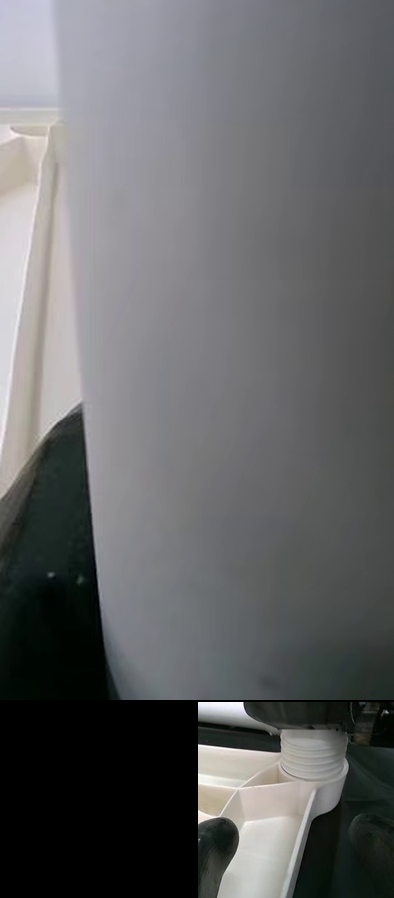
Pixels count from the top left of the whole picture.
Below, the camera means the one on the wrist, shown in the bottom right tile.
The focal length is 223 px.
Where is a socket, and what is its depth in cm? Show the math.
Position in the image: (314, 761)
Edges: (281, 755), (345, 755)
Size in the image = 345 - 281 = 64 px
Physical size: about 4.9 cm
Distance from the camera = focal length * physical size / size in the image = 223 * 4.9 / 64 = 17.1 cm
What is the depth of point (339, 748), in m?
0.159
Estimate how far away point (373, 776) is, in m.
0.231
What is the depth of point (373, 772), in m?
0.236
